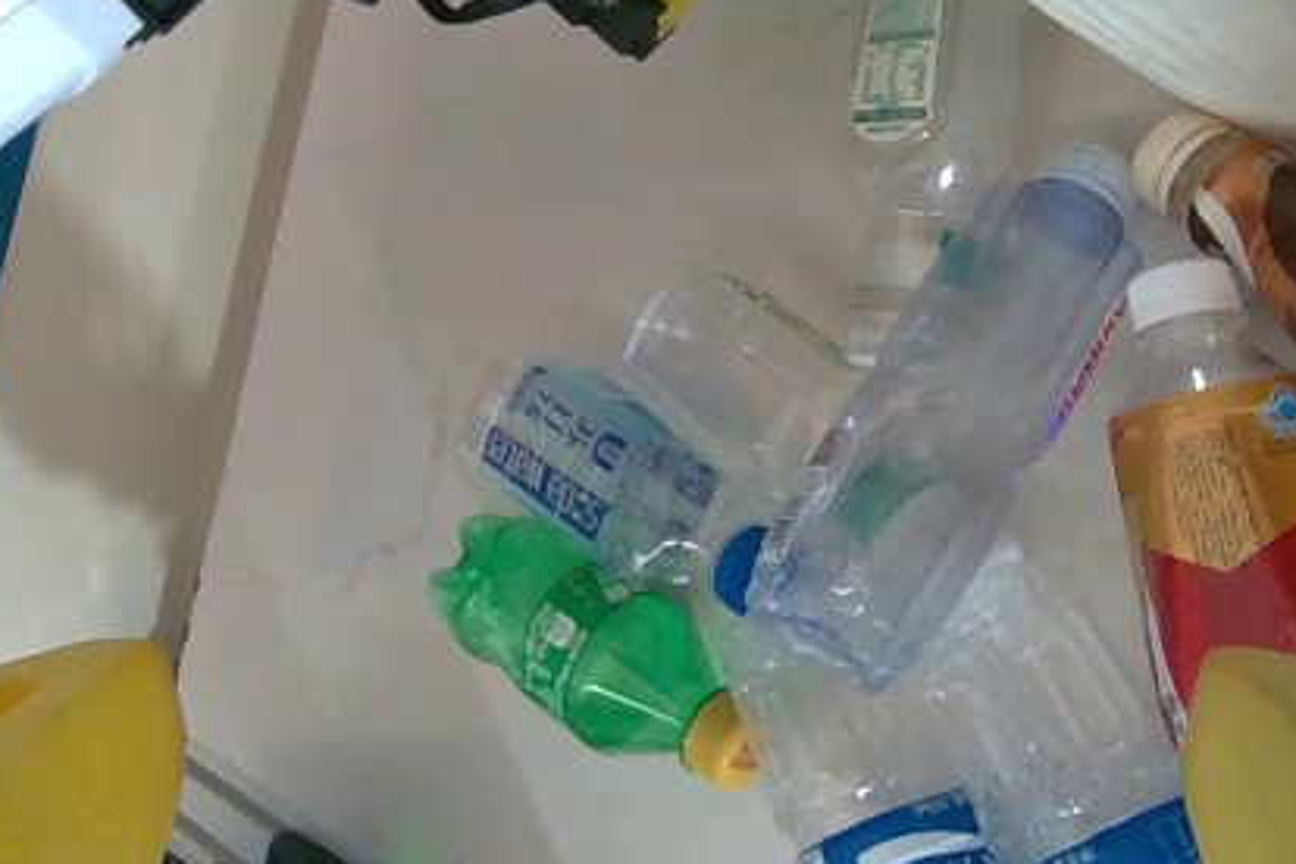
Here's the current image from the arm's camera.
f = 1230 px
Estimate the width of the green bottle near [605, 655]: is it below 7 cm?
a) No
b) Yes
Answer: b
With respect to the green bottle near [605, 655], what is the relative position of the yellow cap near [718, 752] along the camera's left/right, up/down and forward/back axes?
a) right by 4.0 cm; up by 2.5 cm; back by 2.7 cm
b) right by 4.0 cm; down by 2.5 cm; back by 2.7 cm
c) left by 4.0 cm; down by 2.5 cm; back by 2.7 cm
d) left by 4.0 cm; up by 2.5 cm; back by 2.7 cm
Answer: b
